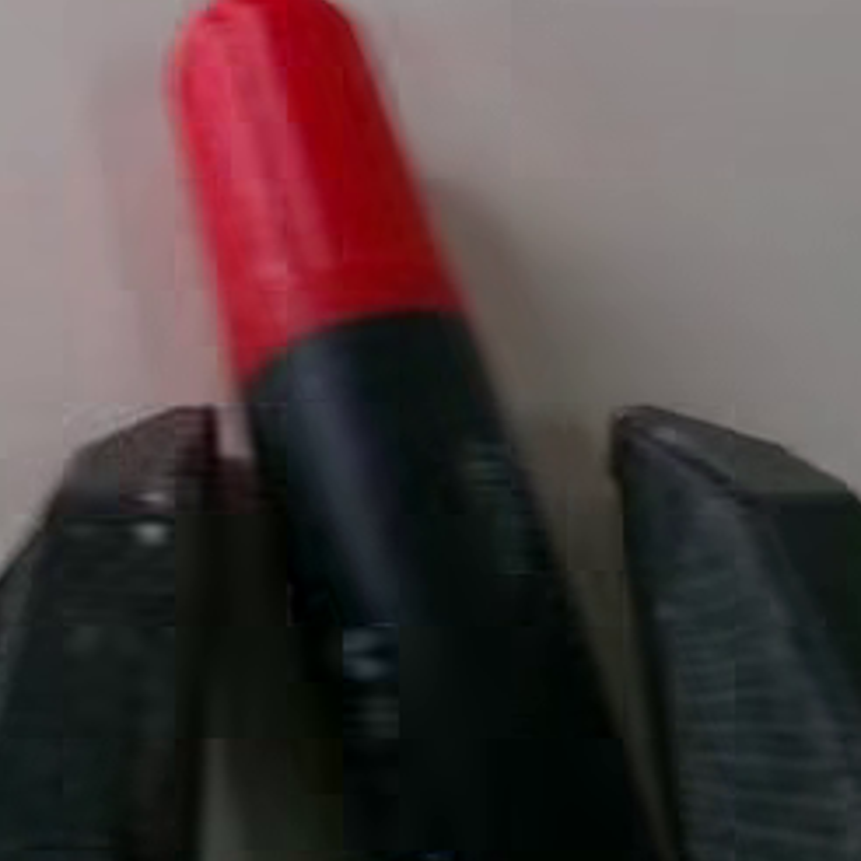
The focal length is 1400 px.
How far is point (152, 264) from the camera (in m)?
0.108
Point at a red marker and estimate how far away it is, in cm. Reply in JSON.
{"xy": [502, 827], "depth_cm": 8.0}
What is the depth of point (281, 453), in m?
0.101
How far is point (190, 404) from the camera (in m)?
0.101
